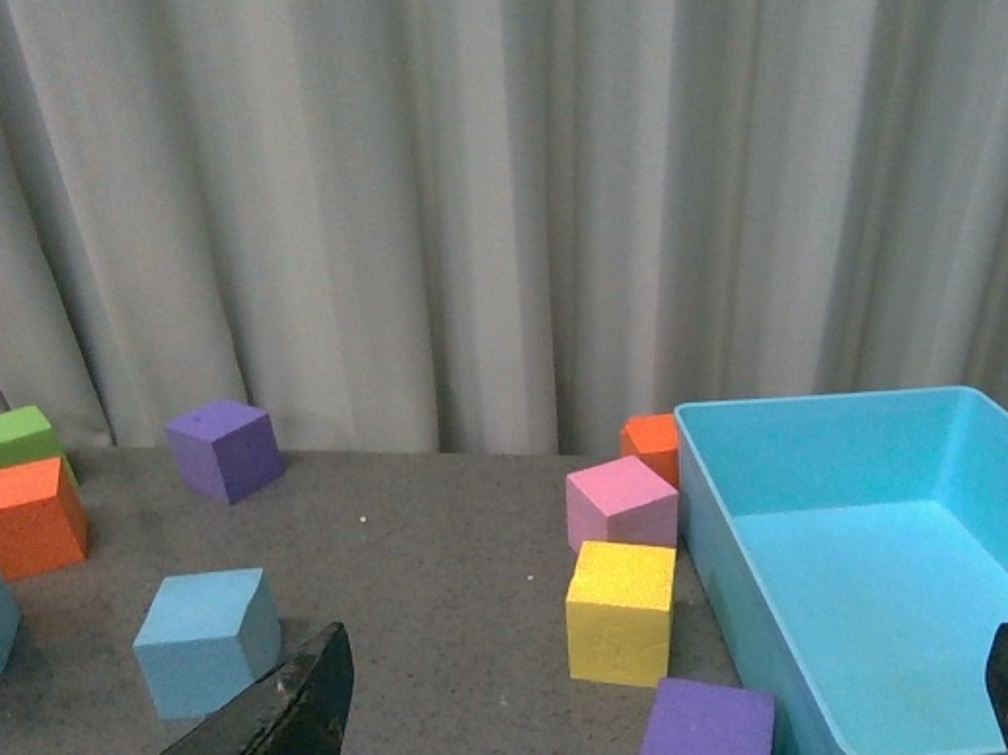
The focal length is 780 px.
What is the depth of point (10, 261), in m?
0.638
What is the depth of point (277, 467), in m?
0.686
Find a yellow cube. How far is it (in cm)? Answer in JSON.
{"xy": [617, 606], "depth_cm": 43.9}
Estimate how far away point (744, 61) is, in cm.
60.4
